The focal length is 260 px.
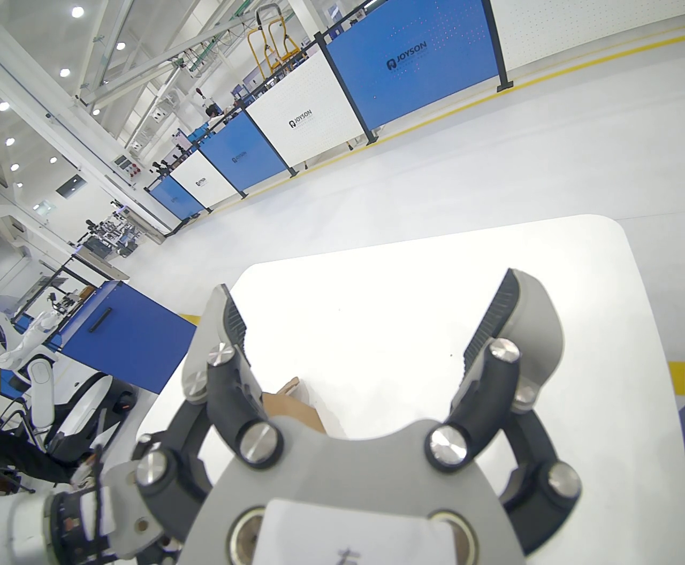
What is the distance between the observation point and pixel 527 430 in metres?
0.073

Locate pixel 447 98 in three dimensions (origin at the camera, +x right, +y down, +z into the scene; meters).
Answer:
(1.029, -1.940, 2.795)

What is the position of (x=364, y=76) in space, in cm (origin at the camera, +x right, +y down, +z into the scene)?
(10.6, -215.5, 273.3)

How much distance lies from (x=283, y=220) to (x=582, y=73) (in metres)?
3.045

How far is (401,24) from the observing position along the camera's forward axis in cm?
223.1

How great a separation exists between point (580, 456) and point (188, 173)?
20.791ft

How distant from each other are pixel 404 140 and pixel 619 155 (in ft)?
6.395

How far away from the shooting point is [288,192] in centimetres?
363.4

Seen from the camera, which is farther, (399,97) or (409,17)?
(399,97)

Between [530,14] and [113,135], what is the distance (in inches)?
315.60

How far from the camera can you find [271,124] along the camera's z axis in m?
3.638

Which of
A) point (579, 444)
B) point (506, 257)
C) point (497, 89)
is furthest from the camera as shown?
point (497, 89)

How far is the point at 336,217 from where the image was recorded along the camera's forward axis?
7.889 ft

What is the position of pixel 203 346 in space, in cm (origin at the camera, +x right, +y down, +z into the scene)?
(-5.3, 2.6, 8.7)

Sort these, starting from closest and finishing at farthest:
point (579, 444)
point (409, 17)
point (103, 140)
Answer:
point (579, 444) → point (409, 17) → point (103, 140)

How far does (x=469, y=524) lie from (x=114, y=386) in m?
2.754

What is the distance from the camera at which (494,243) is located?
47.1cm

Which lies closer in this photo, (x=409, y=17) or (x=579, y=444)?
(x=579, y=444)

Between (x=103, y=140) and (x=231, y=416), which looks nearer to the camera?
(x=231, y=416)

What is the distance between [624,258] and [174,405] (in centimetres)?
95.1

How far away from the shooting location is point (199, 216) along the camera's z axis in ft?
19.410

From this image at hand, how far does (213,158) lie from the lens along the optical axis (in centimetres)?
449.1

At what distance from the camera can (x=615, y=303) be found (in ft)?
1.038
